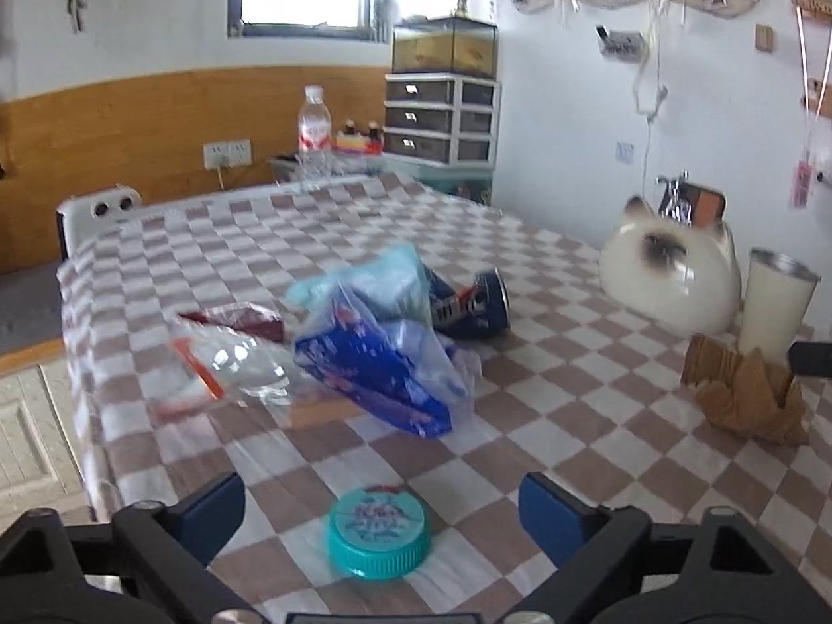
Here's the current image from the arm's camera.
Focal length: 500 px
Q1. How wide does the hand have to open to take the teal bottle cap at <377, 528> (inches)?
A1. 1.8 in

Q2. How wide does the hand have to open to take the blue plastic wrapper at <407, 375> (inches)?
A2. 2.4 in

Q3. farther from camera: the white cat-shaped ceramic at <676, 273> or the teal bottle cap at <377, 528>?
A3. the white cat-shaped ceramic

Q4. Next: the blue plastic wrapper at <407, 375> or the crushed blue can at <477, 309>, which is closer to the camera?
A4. the blue plastic wrapper

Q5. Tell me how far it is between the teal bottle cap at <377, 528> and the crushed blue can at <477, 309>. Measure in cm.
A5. 22.4 cm

